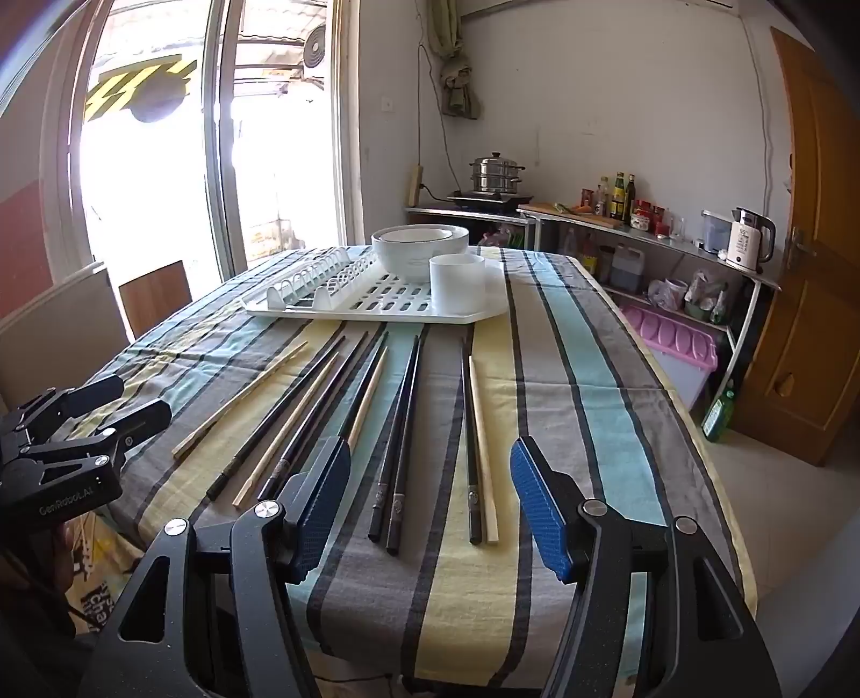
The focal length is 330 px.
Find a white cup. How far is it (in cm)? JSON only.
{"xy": [458, 282], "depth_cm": 37.2}
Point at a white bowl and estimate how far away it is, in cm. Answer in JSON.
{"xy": [404, 251], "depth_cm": 45.1}
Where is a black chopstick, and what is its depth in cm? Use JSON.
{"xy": [300, 384], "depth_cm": 29.4}
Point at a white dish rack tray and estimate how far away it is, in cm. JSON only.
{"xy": [348, 294], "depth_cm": 46.3}
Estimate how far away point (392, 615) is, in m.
0.127
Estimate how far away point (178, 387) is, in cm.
28.7
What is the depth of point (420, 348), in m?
0.348
